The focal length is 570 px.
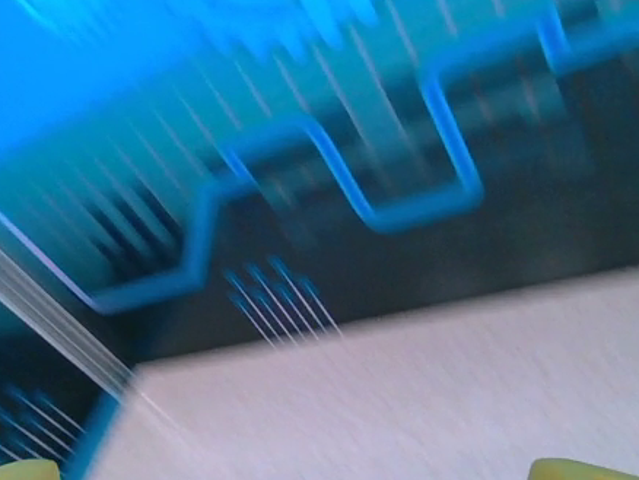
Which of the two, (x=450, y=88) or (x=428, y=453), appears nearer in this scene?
(x=450, y=88)

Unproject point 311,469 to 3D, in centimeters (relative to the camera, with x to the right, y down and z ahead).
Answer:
(-0.9, 24.9, 60.7)

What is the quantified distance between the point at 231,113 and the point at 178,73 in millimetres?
63

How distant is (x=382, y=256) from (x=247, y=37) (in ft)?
0.919

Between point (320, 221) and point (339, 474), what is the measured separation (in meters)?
0.275

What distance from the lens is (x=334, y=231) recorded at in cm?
65.3

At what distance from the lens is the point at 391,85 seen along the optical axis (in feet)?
1.736

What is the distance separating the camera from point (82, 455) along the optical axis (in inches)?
34.00

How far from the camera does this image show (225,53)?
0.542 meters

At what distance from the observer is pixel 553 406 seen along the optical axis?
0.530 m

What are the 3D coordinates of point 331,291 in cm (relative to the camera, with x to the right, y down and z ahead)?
(1.5, 6.4, 71.6)

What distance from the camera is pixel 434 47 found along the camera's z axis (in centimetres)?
49.9

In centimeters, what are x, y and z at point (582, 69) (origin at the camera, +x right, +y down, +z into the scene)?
(21.3, -13.8, 48.5)

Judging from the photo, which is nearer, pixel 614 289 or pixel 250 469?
pixel 614 289

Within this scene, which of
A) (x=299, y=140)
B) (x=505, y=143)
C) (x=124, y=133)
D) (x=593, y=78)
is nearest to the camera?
(x=593, y=78)

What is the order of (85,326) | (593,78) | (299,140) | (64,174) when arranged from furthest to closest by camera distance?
(85,326) > (64,174) > (299,140) > (593,78)

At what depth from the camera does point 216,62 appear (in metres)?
0.549

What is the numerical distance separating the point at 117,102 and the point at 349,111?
248mm

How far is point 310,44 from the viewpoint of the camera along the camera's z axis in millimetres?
519

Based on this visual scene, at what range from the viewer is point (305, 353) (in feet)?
2.484

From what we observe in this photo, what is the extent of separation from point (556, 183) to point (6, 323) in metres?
0.764

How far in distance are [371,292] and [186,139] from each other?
283 millimetres
